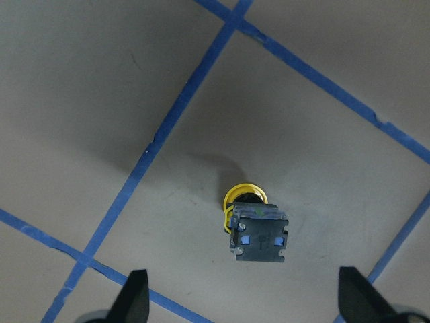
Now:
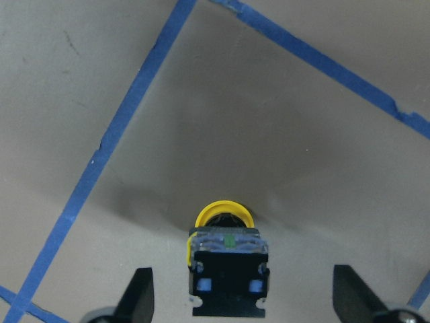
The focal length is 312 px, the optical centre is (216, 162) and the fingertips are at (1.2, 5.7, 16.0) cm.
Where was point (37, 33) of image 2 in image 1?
[108, 51]
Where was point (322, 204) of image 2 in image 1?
[317, 188]
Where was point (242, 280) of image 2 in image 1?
[270, 237]
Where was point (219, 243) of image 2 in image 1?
[253, 213]
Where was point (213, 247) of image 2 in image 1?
[250, 215]
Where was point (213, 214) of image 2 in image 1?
[240, 194]
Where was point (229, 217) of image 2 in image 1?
[253, 196]
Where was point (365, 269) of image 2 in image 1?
[347, 237]
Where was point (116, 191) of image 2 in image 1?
[164, 174]
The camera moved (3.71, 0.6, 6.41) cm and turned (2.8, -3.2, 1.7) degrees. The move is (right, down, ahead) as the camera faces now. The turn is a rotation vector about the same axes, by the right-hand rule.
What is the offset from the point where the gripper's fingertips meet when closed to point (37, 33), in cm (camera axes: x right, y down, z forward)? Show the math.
In image 1: (108, 51)
Lens distortion: small
With the camera's turn undone = (108, 51) rotated by (-2.8, 3.2, -1.7) degrees = (126, 73)
Disparity in x = 126 - 37 = 89 px
Pixels from centre = 126 - 216 = -90 px
Depth = (focal length * move right - pixels from centre * move ahead) / disparity = (312 * 3.71 - (-90) * 6.41) / 89 = (1157.52 - (-576.9)) / 89 = 1734.42 / 89 = 19.5 cm
Right of the camera = (x - centre x) * depth / focal length = (37 - 216) * 19.5 / 312 = -11.2 cm
Down from the camera = (y - centre y) * depth / focal length = (33 - 162) * 19.5 / 312 = -8.1 cm
Offset = (right, down, depth) - fingertips = (-11.2, -8.1, 19.5) - (1.2, 5.7, 16.0) = (-12.4, -13.8, 3.5) cm
Would closing now pinch that exact spot? no
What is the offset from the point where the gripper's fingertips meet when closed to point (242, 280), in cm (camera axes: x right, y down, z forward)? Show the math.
In image 1: (270, 237)
Lens distortion: small
With the camera's turn undone = (270, 237) rotated by (-2.8, 3.2, -1.7) degrees = (291, 252)
Disparity in x = 291 - 242 = 49 px
Pixels from centre = 291 - 216 = 75 px
Depth = (focal length * move right - pixels from centre * move ahead) / disparity = (312 * 3.71 - 75 * 6.41) / 49 = (1157.52 - 480.75) / 49 = 676.77 / 49 = 13.8 cm
Right of the camera = (x - centre x) * depth / focal length = (242 - 216) * 13.8 / 312 = 1.2 cm
Down from the camera = (y - centre y) * depth / focal length = (280 - 162) * 13.8 / 312 = 5.2 cm
Offset = (right, down, depth) - fingertips = (1.2, 5.2, 13.8) - (1.2, 5.7, 16.0) = (0.0, -0.5, -2.2) cm
Would closing now pinch that exact spot? yes
